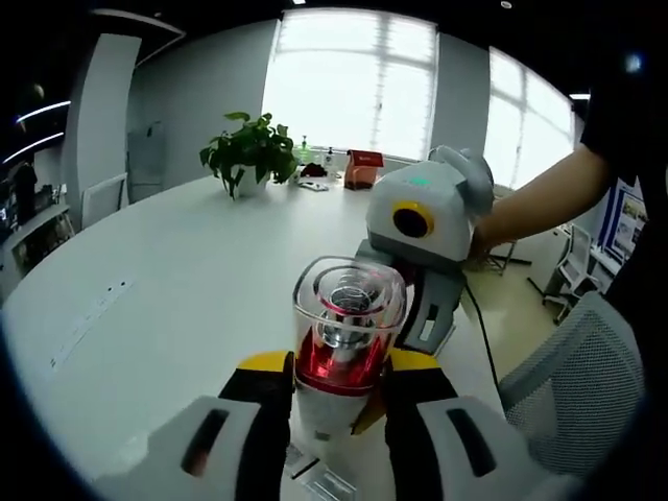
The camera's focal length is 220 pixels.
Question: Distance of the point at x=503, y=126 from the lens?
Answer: 1.76 meters

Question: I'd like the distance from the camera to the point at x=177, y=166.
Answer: 2.10 meters

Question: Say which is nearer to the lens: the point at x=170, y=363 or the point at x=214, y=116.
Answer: The point at x=170, y=363

